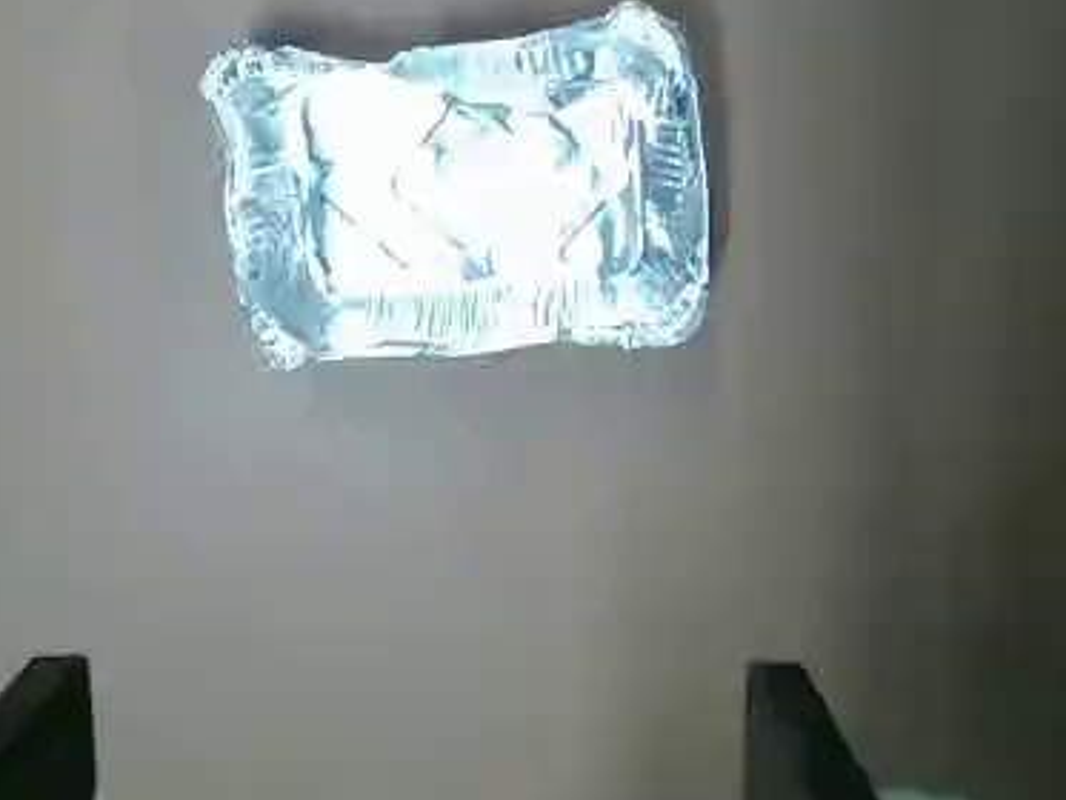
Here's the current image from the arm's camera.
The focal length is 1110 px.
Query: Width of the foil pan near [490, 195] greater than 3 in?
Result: Yes.
